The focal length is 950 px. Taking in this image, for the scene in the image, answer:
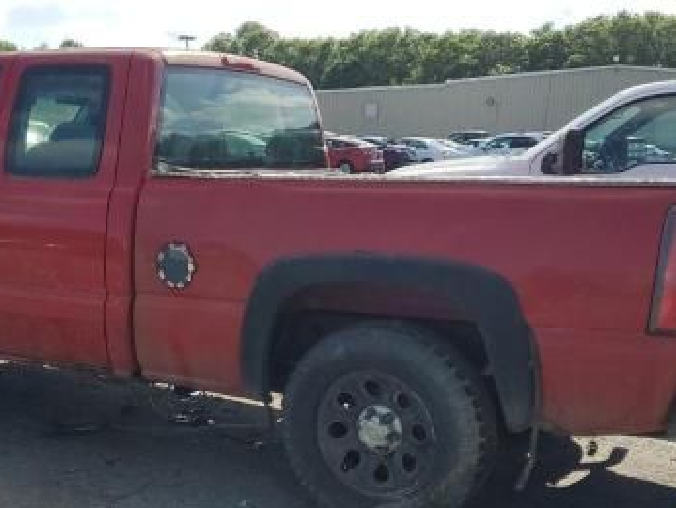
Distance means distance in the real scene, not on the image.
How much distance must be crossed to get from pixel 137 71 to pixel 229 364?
53.8 inches

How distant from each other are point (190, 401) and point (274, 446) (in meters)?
0.94

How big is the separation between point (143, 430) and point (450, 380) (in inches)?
83.1

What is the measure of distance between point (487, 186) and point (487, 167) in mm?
4658

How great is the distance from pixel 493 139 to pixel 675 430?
32003 millimetres

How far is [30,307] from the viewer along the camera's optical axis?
4.22 metres

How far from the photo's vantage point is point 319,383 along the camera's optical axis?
3.75m

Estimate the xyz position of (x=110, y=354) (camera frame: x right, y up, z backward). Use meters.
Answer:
(-1.00, -0.44, -4.08)

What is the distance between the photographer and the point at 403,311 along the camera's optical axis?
3.72 meters

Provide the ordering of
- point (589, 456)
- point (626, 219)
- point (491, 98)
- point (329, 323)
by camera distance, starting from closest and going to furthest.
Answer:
point (626, 219), point (329, 323), point (589, 456), point (491, 98)

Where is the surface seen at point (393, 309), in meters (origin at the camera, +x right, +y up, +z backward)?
(0.21, -0.22, -3.72)

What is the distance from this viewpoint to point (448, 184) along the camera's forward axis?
3462 mm

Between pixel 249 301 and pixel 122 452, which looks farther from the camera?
pixel 122 452

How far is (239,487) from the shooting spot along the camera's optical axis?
4230 millimetres

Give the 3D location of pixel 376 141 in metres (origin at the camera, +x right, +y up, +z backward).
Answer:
(1.42, 4.30, -37.01)

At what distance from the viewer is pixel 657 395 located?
3.27 m

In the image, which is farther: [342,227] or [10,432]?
[10,432]

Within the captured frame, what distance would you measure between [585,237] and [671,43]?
283 feet

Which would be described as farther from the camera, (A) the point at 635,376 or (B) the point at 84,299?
(B) the point at 84,299

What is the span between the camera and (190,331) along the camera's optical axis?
3.89 m

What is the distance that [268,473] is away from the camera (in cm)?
442

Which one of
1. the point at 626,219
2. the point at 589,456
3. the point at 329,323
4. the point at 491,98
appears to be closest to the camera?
the point at 626,219

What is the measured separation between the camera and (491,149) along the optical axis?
1289 inches
